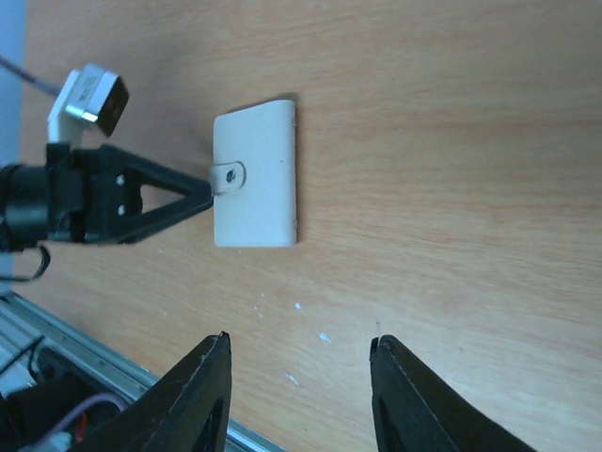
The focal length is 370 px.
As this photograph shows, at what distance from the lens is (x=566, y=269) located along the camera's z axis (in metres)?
0.181

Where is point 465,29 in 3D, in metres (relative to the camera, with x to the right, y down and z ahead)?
(0.094, -0.109, 0.206)

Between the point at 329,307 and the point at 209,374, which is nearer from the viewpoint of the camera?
the point at 209,374

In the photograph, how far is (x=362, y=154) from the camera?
0.793 ft

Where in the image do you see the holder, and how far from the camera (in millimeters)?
[256,173], 272 millimeters

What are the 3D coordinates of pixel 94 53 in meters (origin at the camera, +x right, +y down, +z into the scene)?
(-0.241, -0.201, 0.433)

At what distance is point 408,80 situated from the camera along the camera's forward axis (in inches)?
8.83

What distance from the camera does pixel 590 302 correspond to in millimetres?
176

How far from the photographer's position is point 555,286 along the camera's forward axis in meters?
0.183

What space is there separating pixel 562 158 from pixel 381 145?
0.315 ft

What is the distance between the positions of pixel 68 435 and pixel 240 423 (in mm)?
255

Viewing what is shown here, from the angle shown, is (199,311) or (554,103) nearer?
(554,103)

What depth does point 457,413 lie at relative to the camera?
0.190ft

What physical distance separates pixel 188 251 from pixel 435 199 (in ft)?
0.731

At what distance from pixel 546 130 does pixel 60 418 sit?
51.7 centimetres

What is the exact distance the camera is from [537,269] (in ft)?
0.616

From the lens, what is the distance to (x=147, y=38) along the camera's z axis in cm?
37.4

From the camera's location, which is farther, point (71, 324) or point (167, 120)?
point (71, 324)
